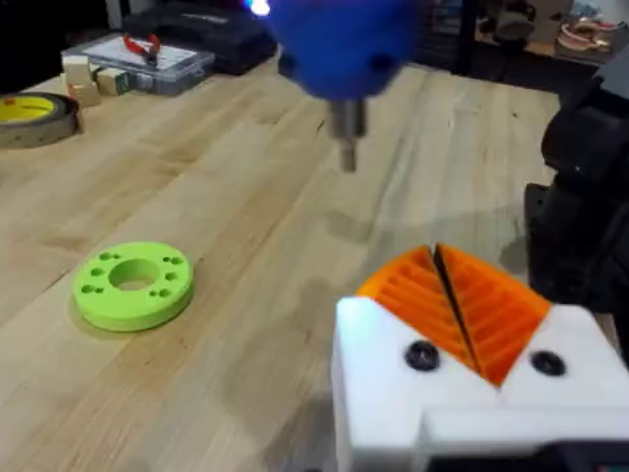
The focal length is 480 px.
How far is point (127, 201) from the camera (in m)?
0.486
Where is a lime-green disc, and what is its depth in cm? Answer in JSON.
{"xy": [131, 287], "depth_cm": 38.5}
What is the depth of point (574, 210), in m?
0.432
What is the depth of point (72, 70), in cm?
62.2
